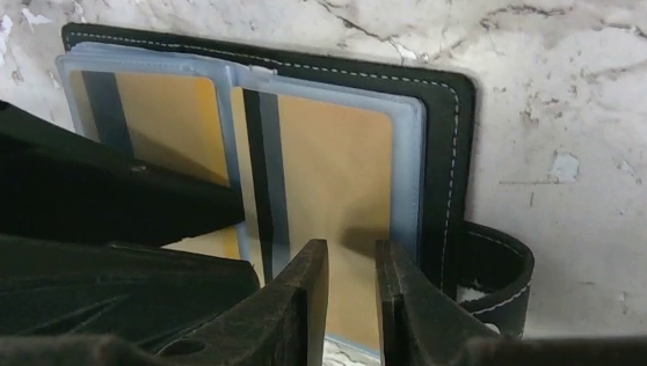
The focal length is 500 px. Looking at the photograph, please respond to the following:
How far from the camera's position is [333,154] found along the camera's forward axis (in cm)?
14.5

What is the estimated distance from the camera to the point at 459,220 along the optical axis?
134 millimetres

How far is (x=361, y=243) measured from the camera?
0.500ft

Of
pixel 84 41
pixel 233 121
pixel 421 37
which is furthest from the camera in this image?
pixel 84 41

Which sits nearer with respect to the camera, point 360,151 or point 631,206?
point 631,206

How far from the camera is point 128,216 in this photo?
169 millimetres

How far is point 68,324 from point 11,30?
157 millimetres

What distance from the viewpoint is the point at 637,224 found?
11.1 centimetres

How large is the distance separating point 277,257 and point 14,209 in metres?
0.080

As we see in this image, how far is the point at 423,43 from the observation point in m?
0.124

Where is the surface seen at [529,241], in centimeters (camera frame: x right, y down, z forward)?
(5.5, 1.6, 12.9)

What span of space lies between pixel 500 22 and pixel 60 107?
196 millimetres

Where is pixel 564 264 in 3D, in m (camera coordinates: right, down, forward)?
(0.063, 0.021, 0.126)

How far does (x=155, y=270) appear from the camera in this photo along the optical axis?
0.135m

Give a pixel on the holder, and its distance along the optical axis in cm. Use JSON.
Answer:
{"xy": [449, 137], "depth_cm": 12.5}

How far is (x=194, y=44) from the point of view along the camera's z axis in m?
0.167

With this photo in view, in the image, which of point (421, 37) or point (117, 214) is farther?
point (117, 214)
